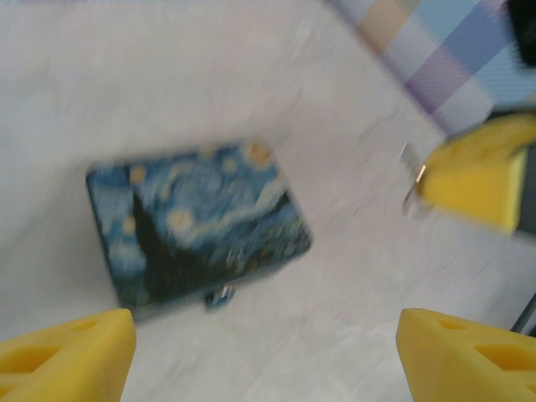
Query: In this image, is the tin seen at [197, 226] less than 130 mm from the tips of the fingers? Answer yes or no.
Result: No.
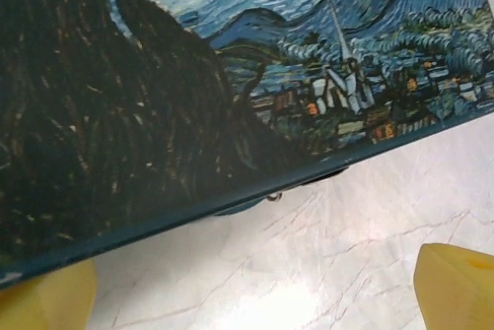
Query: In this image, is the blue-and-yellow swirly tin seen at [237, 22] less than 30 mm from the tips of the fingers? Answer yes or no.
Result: No.
